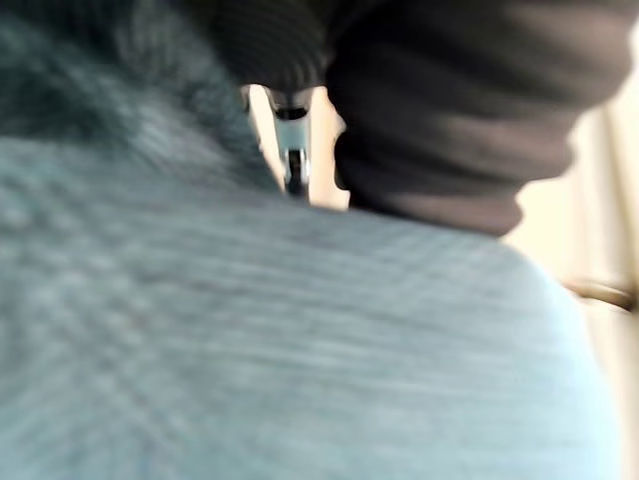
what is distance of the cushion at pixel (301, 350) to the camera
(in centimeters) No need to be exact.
Approximately 5 centimeters.
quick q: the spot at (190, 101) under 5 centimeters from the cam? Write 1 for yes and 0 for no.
0
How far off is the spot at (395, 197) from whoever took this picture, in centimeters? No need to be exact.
Approximately 6 centimeters.
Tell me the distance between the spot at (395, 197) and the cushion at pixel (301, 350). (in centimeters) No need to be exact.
Approximately 4 centimeters.
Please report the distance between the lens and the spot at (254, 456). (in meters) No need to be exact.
Approximately 0.04 meters.
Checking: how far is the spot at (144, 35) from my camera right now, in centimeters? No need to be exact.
Approximately 6 centimeters.
